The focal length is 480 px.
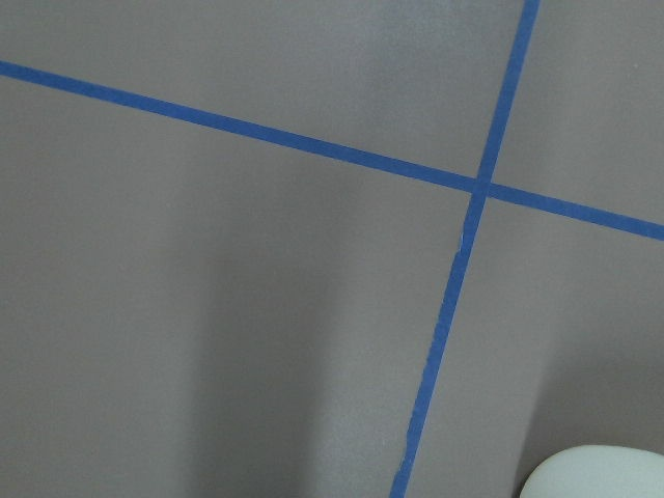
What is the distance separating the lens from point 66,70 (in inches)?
13.53

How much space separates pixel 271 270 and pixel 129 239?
0.344ft

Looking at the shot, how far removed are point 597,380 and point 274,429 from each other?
22.5cm

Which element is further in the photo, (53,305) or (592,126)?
(53,305)

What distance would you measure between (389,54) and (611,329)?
0.790 ft

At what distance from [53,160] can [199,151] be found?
108 mm

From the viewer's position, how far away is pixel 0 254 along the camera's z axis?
0.349 meters

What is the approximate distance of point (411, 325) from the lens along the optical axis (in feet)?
1.093

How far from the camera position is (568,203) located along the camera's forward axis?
325 mm

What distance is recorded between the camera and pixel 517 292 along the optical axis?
328 mm

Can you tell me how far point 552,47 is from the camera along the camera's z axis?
0.323 meters

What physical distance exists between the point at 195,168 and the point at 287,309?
0.119 meters

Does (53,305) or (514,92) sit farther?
(53,305)

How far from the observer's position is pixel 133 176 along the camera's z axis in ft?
1.123

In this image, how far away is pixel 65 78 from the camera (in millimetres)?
343

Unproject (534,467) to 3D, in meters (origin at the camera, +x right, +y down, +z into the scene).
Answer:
(0.139, 0.152, 0.330)

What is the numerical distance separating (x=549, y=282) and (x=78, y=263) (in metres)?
0.332

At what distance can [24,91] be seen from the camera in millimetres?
346

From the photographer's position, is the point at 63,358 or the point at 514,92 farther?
the point at 63,358

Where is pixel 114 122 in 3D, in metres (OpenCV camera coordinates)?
(-0.156, -0.089, 0.342)

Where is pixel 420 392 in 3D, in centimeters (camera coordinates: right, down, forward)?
(6.1, 10.1, 33.4)
